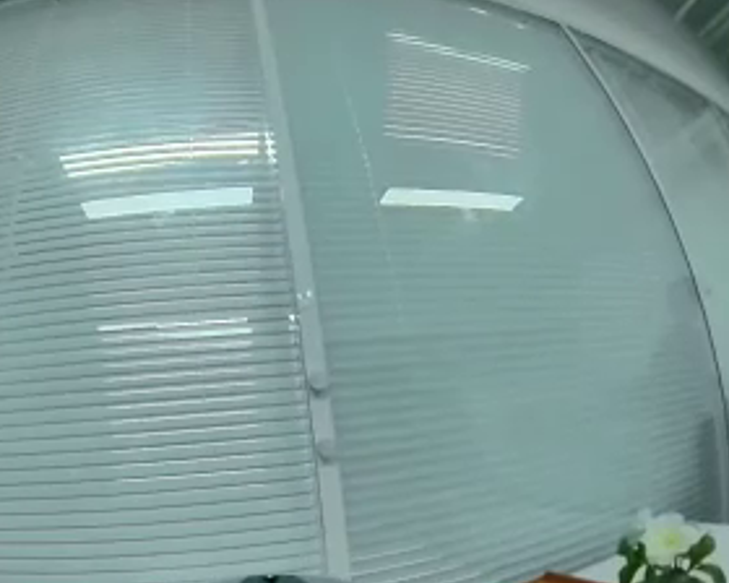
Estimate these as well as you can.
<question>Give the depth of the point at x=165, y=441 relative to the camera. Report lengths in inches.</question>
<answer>about 18.2 in</answer>
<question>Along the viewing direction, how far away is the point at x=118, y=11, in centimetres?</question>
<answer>about 78.1 cm</answer>
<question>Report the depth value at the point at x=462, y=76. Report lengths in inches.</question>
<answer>about 38.1 in</answer>
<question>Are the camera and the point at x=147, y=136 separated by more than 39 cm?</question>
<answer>yes</answer>
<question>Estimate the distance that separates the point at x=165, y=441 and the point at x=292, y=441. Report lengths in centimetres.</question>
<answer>about 18.2 cm</answer>
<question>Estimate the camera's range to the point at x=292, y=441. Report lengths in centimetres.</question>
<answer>about 52.0 cm</answer>
